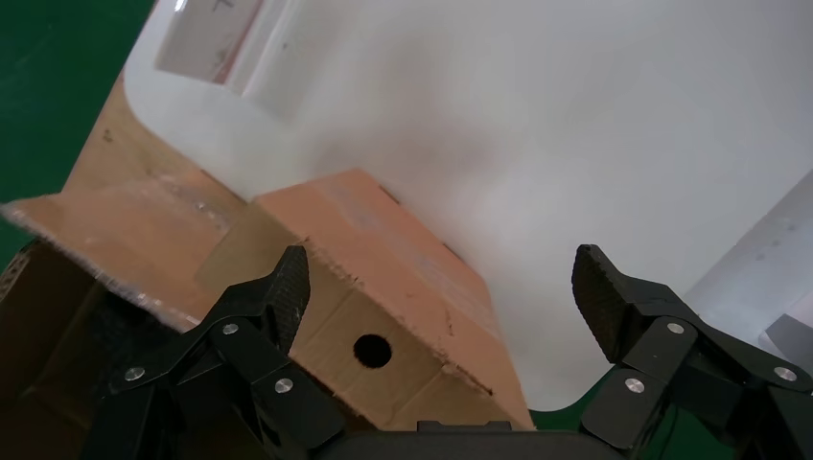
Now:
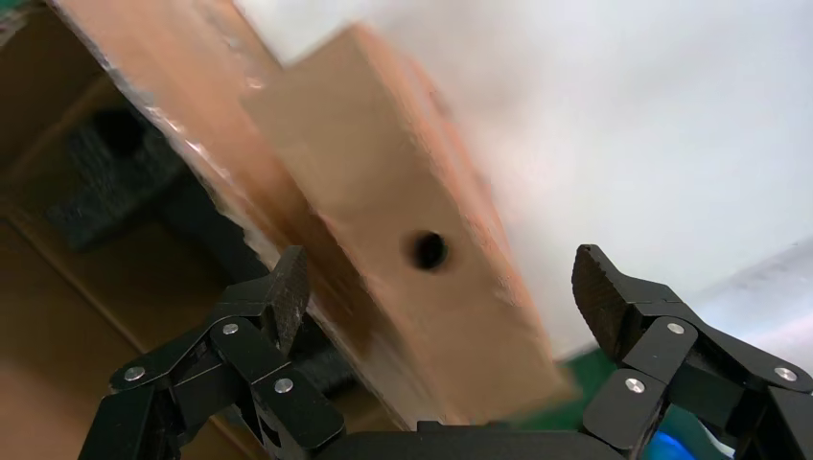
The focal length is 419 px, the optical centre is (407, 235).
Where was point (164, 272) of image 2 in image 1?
hidden
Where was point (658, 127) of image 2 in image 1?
[546, 173]
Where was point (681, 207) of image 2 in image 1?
[595, 225]
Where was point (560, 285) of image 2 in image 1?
[528, 319]
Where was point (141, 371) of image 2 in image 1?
on the gripper
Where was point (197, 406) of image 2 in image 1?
on the gripper
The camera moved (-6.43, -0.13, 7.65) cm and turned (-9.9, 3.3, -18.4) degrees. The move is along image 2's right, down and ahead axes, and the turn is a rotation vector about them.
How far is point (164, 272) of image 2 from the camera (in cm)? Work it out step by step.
In image 1: hidden, so can't triangulate
Depth ≈ 44.1 cm
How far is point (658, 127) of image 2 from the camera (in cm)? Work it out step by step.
In image 1: (546, 173)
Lens distortion: small
With the camera's turn undone = (546, 173) rotated by (9.9, -3.3, 18.4) degrees = (548, 144)
Disparity in x = 548 - 658 = -110 px
Pixels from centre = 548 - 407 = 141 px
Depth = (focal length × move right - pixels from centre × move ahead) / disparity = (419 × (-6.43) - 141 × 7.65) / (-110) = (-2694.17 - 1078.65) / (-110) = -3772.82 / (-110) = 34.3 cm
